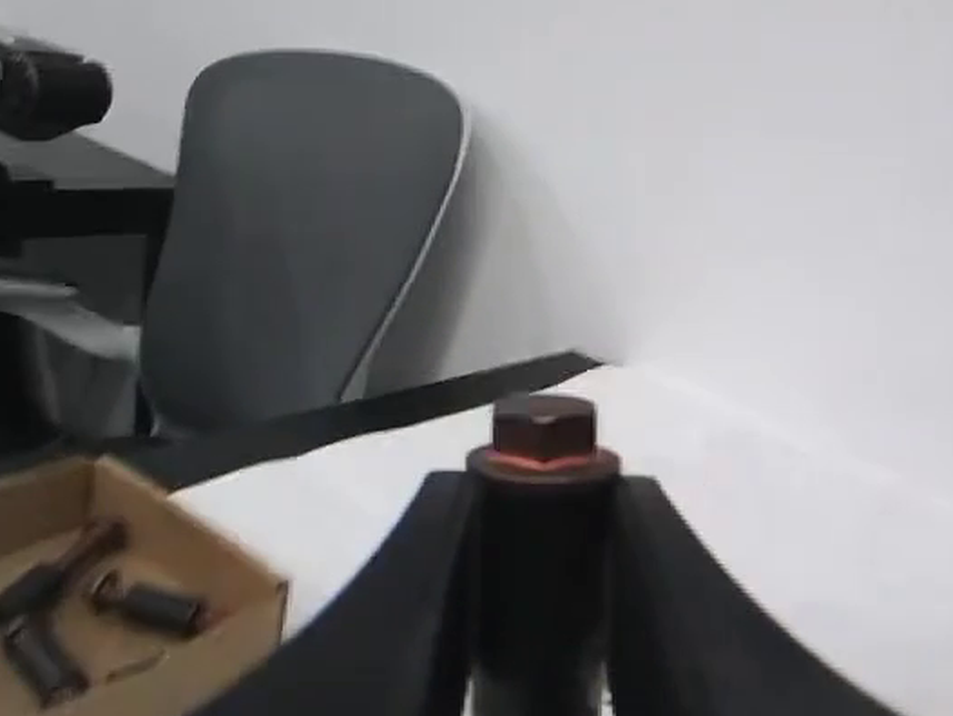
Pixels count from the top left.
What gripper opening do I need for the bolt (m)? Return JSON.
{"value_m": 0.013}
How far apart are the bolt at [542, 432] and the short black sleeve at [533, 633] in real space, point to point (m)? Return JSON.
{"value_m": 0.024}
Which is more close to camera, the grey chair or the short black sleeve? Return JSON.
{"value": "short black sleeve"}
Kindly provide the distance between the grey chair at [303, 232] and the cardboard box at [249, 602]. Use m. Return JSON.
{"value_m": 0.632}
